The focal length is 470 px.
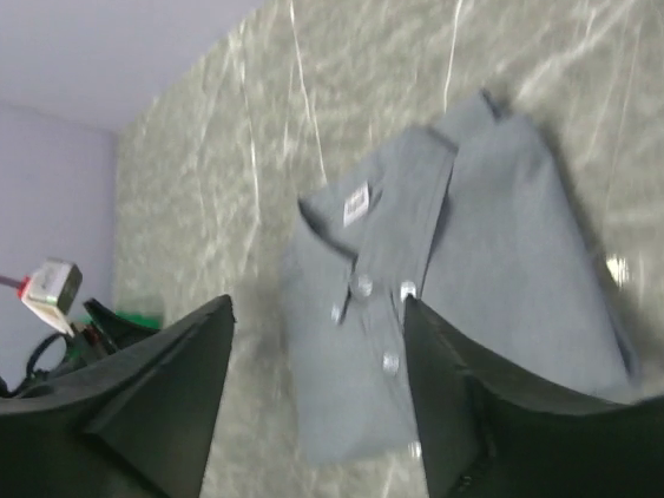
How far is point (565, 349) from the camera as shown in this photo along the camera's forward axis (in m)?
0.273

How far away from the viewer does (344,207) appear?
0.397 metres

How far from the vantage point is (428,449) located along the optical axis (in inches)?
4.31

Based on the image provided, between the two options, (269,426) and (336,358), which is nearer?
(336,358)

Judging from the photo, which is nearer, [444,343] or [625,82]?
[444,343]

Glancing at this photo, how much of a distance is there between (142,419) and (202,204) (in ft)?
1.838

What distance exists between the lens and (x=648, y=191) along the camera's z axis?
0.817 feet

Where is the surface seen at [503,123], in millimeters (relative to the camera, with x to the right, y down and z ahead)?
(114, -84, 308)

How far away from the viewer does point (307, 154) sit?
18.29 inches

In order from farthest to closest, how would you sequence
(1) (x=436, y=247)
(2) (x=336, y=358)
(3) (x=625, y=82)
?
(2) (x=336, y=358) → (1) (x=436, y=247) → (3) (x=625, y=82)

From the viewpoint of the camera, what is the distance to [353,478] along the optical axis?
1.268ft

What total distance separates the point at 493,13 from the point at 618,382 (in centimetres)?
25.4

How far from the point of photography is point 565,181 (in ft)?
0.924

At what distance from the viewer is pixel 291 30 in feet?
1.641

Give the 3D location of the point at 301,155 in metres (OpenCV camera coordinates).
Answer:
(-0.031, -0.095, 0.471)

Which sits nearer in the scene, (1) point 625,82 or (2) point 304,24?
(1) point 625,82

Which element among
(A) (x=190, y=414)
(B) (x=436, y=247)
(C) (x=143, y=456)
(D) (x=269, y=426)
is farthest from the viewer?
(D) (x=269, y=426)

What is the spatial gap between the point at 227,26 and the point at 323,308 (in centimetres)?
40.4

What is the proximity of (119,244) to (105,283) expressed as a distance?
87 mm

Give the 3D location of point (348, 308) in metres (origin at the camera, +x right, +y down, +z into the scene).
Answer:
(0.014, 0.050, 0.391)

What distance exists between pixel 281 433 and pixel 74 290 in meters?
0.238

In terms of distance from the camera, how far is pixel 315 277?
424 mm

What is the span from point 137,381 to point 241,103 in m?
0.528
